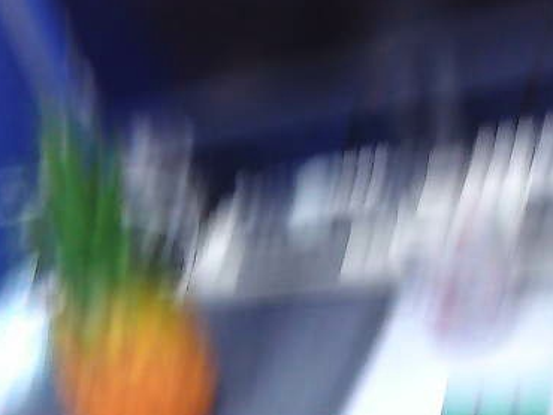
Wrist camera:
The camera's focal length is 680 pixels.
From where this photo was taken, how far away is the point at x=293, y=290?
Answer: About 24 in.
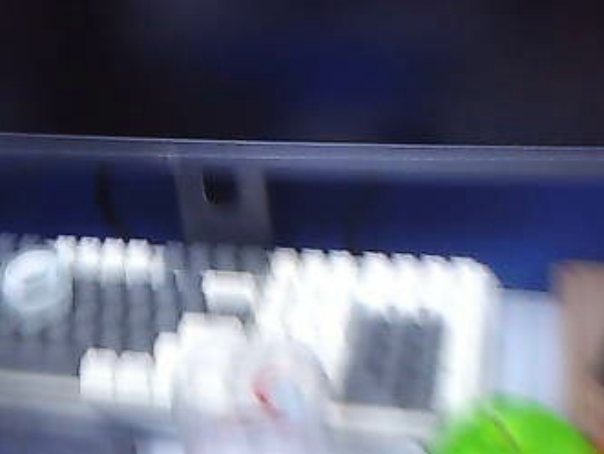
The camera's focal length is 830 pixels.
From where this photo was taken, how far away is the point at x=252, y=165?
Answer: About 18 in.
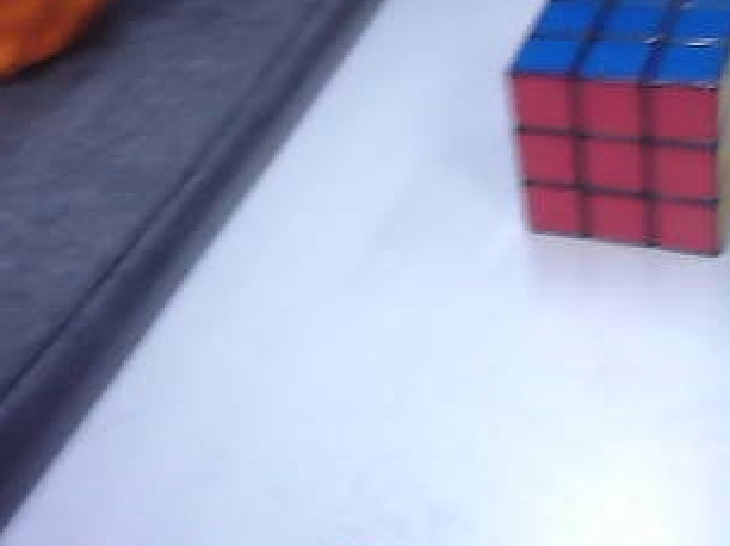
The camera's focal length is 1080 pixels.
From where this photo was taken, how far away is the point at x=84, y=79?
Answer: About 15 in.
